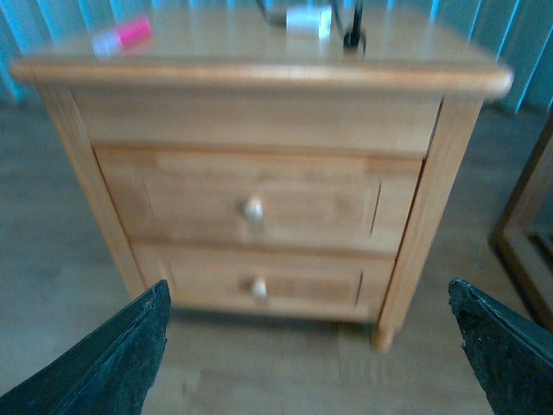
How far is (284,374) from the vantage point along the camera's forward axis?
60.3 centimetres

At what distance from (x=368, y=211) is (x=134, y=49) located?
0.321 m

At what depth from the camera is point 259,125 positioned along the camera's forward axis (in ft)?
1.177

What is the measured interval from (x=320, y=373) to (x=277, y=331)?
113 millimetres

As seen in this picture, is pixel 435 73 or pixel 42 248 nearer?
pixel 435 73

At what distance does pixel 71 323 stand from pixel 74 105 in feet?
1.662

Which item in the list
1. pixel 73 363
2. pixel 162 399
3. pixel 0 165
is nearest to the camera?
pixel 73 363

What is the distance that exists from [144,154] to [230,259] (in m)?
0.187

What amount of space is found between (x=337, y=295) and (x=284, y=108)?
307 mm

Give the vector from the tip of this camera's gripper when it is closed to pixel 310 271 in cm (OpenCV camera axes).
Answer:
(4.1, 6.4, 39.7)

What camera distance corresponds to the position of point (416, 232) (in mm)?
432

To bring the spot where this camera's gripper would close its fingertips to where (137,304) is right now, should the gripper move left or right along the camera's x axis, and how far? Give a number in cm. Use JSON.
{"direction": "left", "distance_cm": 4.2}

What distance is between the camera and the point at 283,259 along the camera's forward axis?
48.3cm

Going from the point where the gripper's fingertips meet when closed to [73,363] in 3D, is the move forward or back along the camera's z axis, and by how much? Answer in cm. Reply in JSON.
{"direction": "back", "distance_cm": 3.5}

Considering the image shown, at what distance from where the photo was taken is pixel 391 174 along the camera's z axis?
384 mm

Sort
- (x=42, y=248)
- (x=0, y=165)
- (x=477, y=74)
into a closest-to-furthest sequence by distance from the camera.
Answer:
(x=477, y=74) → (x=42, y=248) → (x=0, y=165)

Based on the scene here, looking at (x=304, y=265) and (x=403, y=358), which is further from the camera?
(x=403, y=358)

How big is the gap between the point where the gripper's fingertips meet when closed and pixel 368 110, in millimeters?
280

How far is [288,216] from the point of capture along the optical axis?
17.05 inches

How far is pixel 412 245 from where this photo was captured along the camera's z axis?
0.447 m

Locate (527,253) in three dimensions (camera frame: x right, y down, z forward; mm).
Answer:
(549, 92, 746)

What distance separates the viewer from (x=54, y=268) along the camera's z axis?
31.43 inches

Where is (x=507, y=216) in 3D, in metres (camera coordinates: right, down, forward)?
(0.539, 0.011, 0.795)

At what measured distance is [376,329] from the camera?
1.977 ft

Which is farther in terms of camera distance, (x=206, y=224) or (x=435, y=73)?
(x=206, y=224)

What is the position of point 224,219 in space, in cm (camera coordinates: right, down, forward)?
(-6.8, 0.9, 44.5)

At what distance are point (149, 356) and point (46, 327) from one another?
755 millimetres
